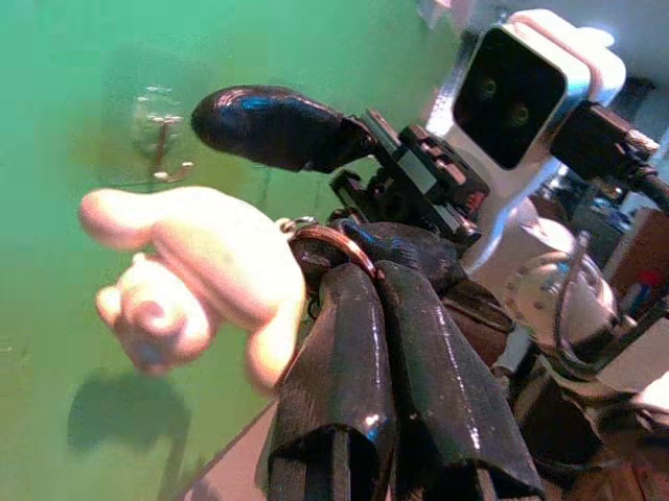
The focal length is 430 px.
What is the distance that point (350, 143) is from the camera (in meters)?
0.17

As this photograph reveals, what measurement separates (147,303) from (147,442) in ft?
0.85

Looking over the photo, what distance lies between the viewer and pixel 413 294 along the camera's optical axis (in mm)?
81

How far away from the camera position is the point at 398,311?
0.08m

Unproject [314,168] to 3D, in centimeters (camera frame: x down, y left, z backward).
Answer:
(-3.1, 0.9, -16.4)

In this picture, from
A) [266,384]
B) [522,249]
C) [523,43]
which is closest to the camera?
[266,384]

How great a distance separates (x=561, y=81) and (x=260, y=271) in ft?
0.39

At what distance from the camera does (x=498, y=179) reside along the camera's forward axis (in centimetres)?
16.8

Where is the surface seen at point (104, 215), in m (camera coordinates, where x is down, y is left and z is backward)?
(-0.007, 0.050, -0.090)

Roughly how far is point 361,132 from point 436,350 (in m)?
0.12

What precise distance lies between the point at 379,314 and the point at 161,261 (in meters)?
0.05

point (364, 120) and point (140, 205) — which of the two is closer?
point (140, 205)

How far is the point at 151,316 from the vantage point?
87mm

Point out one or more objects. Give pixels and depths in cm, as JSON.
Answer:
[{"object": "white figurine charm", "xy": [199, 271], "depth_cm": 9.3}]

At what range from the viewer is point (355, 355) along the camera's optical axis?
6.5 centimetres

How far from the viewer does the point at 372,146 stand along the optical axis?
17.1cm

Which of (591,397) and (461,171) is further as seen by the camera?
(591,397)

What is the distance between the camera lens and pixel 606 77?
137 millimetres
